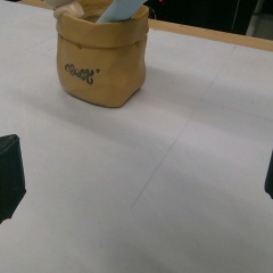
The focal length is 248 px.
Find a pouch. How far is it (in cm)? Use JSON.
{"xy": [102, 56], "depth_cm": 19.4}
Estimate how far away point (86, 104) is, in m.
0.234
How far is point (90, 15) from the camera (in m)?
0.219
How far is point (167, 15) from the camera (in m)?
1.749
